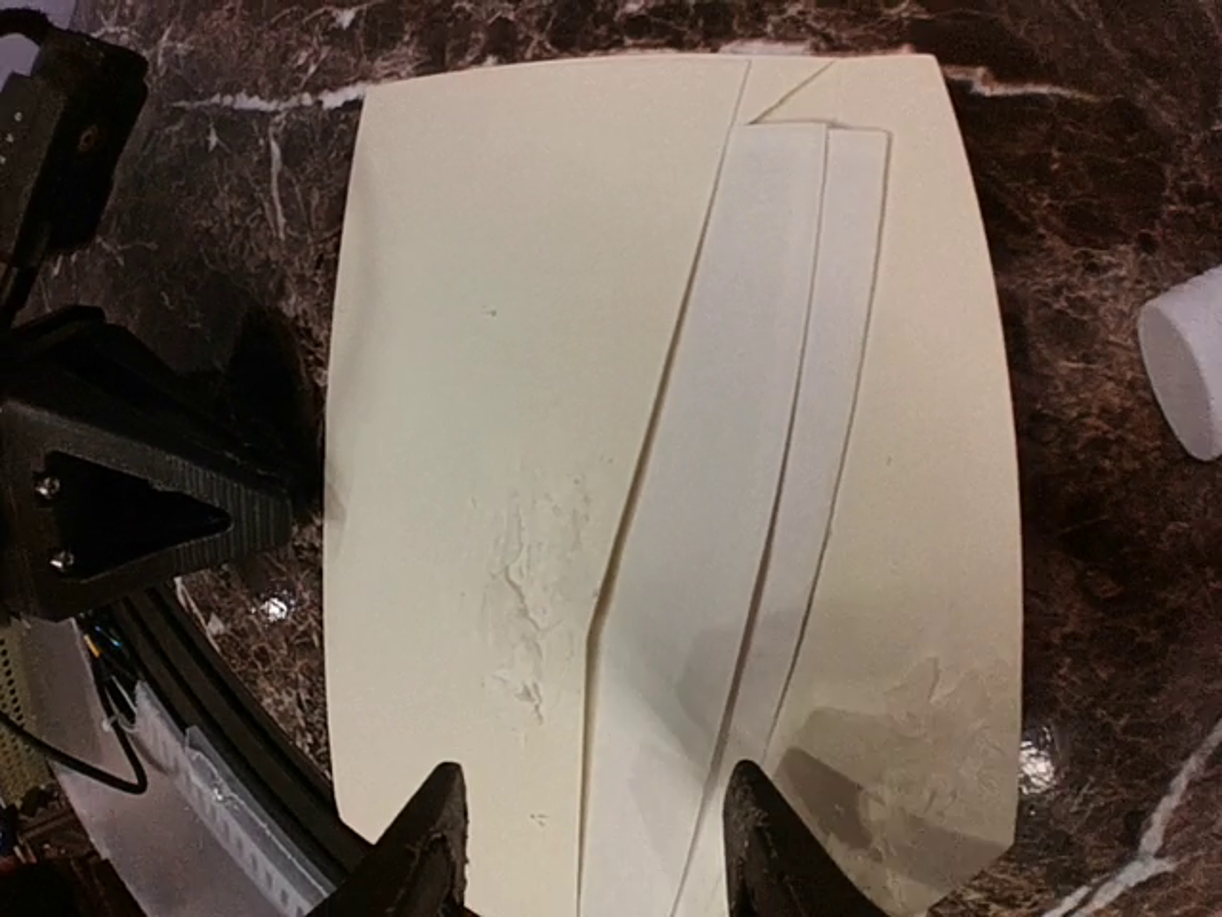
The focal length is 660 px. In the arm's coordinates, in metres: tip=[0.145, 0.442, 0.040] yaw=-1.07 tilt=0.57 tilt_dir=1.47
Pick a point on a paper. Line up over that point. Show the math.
Paper: at (669, 639)
Where the gripper would land: (669, 710)
Offset right in the picture ≈ 0.000 m
Offset up in the picture ≈ 0.016 m
Picture right, in the arm's axes = (cos(yaw), sin(yaw)) = (cos(-1.07), sin(-1.07)) = (0.480, -0.877)
Picture up, in the arm's axes = (-sin(yaw), cos(yaw)) = (0.877, 0.480)
Move = offset right · picture right + offset up · picture up = 0.000 · (0.480, -0.877) + 0.016 · (0.877, 0.480) = (0.014, 0.008) m
Goal = tip + move = (0.145, 0.442) + (0.014, 0.008) = (0.159, 0.450) m
Distance to move = √(0.014² + 0.008²) = 0.016 m
Lined up before the move (within 0.02 m)? 0.016 < 0.02, so yes
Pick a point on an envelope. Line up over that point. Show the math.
Envelope: at (531, 220)
Where the gripper would land: (669, 710)
Offset right in the picture ≈ -0.029 m
Offset up in the picture ≈ 0.095 m
Picture right, in the arm's axes = (cos(yaw), sin(yaw)) = (cos(-1.07), sin(-1.07)) = (0.480, -0.877)
Picture up, in the arm's axes = (-sin(yaw), cos(yaw)) = (0.877, 0.480)
Move = offset right · picture right + offset up · picture up = -0.029 · (0.480, -0.877) + 0.095 · (0.877, 0.480) = (0.069, 0.071) m
Goal = tip + move = (0.145, 0.442) + (0.069, 0.071) = (0.214, 0.513) m
Distance to move = √(0.069² + 0.071²) = 0.099 m
Lined up before the move (within 0.02 m)? 0.099 ≥ 0.02, so no
